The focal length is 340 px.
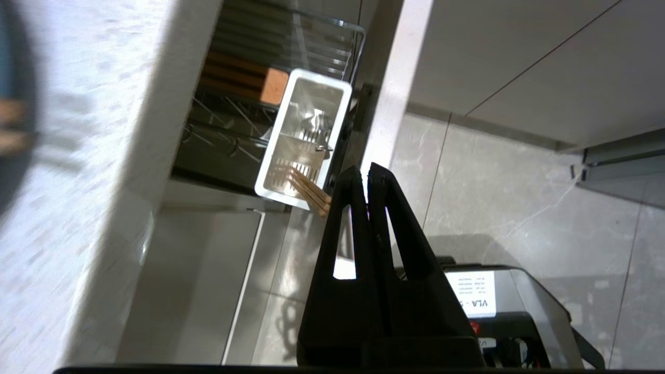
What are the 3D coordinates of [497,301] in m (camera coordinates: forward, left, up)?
(0.677, -0.341, -0.222)

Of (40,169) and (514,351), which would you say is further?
(514,351)

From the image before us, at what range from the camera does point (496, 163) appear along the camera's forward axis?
0.994 meters

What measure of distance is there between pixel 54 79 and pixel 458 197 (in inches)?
38.83

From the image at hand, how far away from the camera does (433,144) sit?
39.02 inches

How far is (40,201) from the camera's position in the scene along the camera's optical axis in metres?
0.161

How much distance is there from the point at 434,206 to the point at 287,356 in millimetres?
628

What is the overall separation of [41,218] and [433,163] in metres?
0.947

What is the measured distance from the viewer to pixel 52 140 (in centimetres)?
16.2

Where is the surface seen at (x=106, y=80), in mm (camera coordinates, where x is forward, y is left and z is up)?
(165, 110, 55)

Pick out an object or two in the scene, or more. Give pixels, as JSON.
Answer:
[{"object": "slotted wooden strip", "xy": [243, 80]}]

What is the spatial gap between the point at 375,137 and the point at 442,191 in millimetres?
856

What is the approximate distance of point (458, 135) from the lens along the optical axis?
38.87 inches

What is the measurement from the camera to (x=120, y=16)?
0.166 metres

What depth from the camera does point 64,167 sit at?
0.531ft

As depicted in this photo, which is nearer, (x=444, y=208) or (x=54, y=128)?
(x=54, y=128)

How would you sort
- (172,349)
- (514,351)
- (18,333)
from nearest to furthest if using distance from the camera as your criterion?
(18,333), (172,349), (514,351)

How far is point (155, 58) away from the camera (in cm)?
16.7
